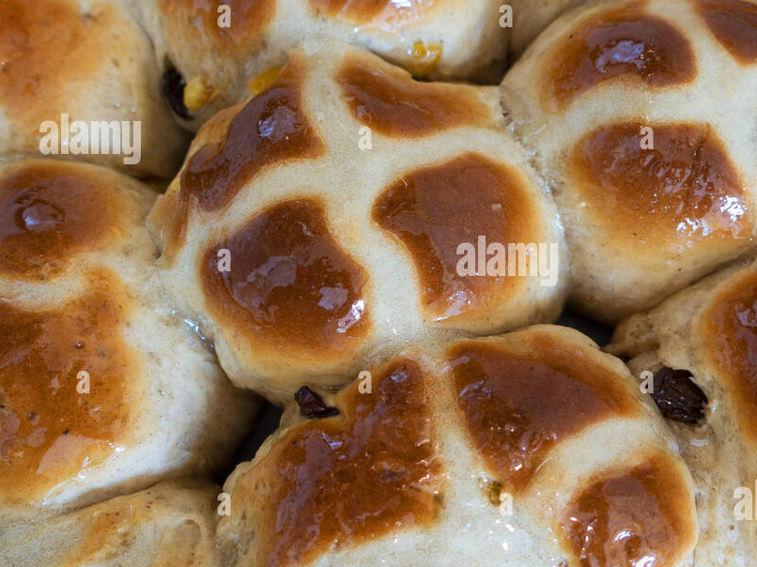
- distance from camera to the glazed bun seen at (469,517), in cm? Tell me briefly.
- Roughly 16.7 centimetres from the viewpoint.
